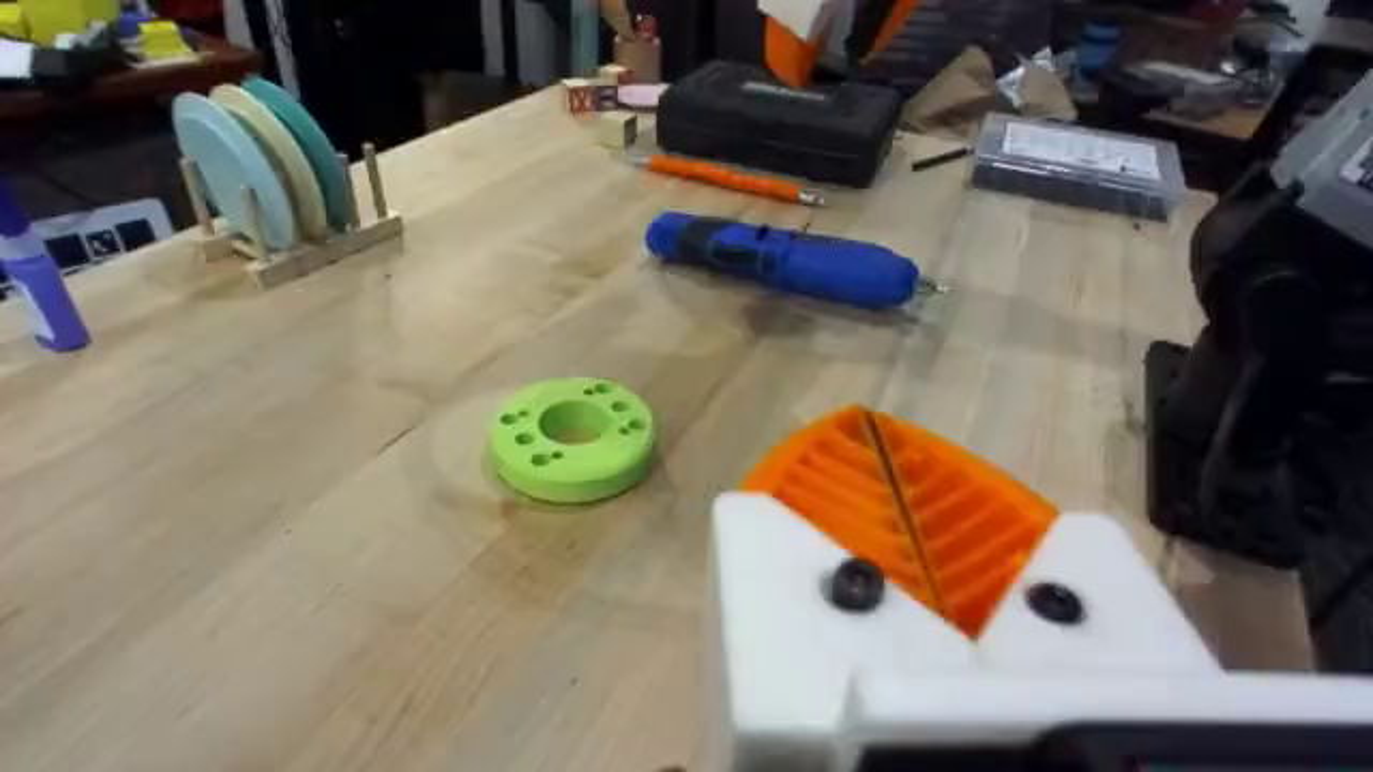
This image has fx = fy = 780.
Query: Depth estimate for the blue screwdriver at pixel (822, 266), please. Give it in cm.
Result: I'd say 56.2 centimeters.
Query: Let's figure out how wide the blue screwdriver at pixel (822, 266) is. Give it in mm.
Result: 44 millimeters wide.
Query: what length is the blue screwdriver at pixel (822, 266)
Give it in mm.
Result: My estimate is 203 millimeters.
